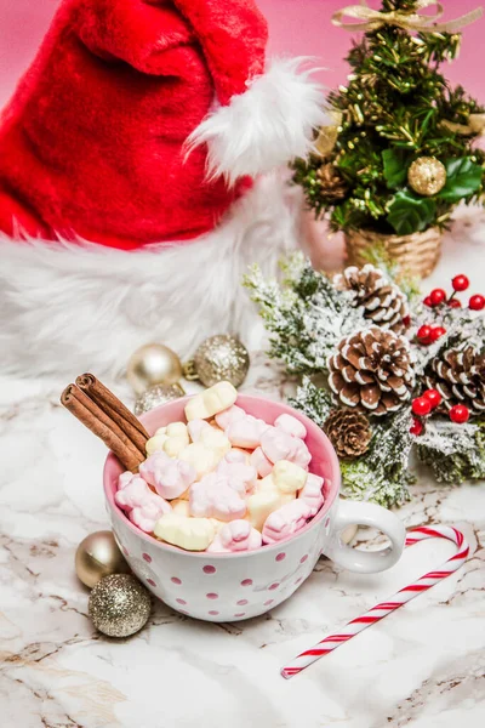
Before I pick it up, is the pine cone near 372,371 wider than 0.94 inches?
a: Yes
b: No
a
Edge to edge, how wide is the white mug with pink dots near 262,566?
a: 5.1 inches
b: 2.3 inches
a
I want to know how far the pine cone near 372,371 is from the camera.
a: 26.4 inches
b: 113.4 inches
c: 234.8 inches
d: 54.7 inches
a
Between the white mug with pink dots near 262,566 and the woven basket pot, what's closest to the camera?
a: the woven basket pot
b: the white mug with pink dots
b
How long is it, the white fur pompom?
a: 1.8 inches
b: 1.1 inches
c: 3.1 inches
d: 0.6 inches
c
What would you say the width of the cinnamon stick near 102,426 is?
0.4 inches
